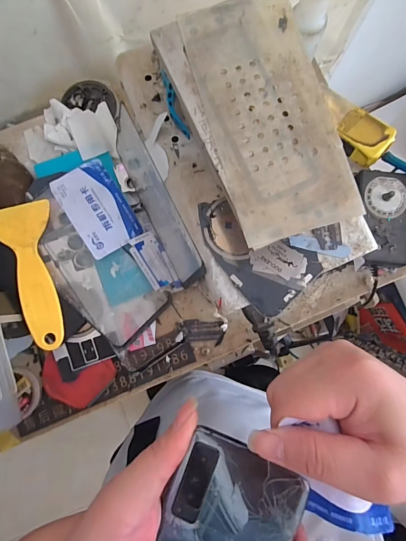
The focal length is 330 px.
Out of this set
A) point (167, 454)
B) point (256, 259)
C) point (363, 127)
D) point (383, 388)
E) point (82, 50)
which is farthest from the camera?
point (82, 50)

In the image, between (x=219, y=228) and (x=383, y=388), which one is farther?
(x=219, y=228)

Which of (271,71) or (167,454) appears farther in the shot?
(271,71)

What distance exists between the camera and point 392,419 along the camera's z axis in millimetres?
162

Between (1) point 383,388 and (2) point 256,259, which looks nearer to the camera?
(1) point 383,388

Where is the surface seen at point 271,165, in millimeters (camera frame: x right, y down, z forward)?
(45, -68, 208)

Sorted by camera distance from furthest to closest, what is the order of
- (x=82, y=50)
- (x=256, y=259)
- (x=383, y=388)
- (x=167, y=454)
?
(x=82, y=50) → (x=256, y=259) → (x=167, y=454) → (x=383, y=388)

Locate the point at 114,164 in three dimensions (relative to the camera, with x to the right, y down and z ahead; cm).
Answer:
(-8.9, -10.8, 33.3)

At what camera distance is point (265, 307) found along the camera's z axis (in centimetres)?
24.9

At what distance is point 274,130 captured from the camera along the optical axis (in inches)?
8.27

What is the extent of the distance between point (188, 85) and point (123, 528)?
262 mm

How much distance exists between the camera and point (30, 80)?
1.253 ft

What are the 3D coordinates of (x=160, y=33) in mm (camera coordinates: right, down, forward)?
(-29, -162, 220)

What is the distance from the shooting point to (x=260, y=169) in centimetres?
20.8

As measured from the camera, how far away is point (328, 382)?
17.2 centimetres

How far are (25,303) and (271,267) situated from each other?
0.221 metres

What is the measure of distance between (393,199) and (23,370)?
15.27 inches

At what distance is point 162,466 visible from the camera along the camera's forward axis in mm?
187

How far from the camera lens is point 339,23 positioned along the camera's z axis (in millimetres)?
471

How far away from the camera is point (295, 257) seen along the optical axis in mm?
251

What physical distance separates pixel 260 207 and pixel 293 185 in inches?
1.02

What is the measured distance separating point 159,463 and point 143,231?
20.6cm

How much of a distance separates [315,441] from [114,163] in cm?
29.6
